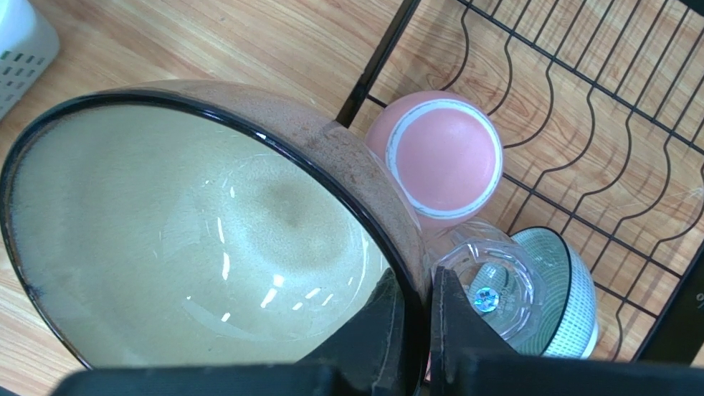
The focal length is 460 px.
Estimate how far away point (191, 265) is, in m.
0.171
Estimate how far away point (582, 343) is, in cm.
25.0
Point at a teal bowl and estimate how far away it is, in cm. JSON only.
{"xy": [568, 293], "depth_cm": 25.6}
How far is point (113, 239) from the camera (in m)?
0.156
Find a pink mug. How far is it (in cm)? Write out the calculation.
Location: (443, 157)
Endpoints: (403, 97), (481, 209)
Apparent size = sqrt((481 - 403)**2 + (209 - 97)**2) = 136 px
Physical size ~ 6.7 cm
Distance = focal length * physical size / apparent size = 460 * 6.7 / 136 = 22.7 cm
